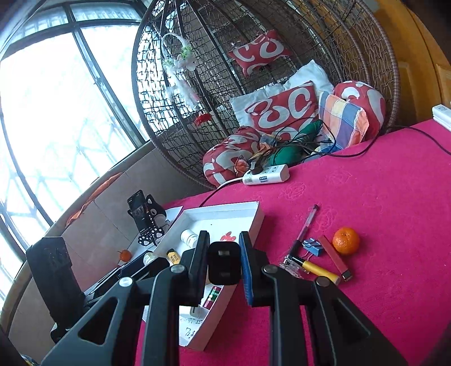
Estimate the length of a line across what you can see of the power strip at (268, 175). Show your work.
Physical span ~ 13.3 cm
Opposite edges: (241, 179), (289, 172)
Span in pixels = sqrt((289 - 241)**2 + (179 - 172)**2) = 49 px
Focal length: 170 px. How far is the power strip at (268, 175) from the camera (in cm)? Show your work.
Depth = focal length * physical span / span in pixels = 170 * 13.3 / 49 = 46.1 cm
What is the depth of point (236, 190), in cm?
51.2
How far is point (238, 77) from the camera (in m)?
0.883
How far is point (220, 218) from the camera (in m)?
0.436
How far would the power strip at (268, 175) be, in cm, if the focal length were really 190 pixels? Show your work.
Depth = focal length * physical span / span in pixels = 190 * 13.3 / 49 = 51.6 cm
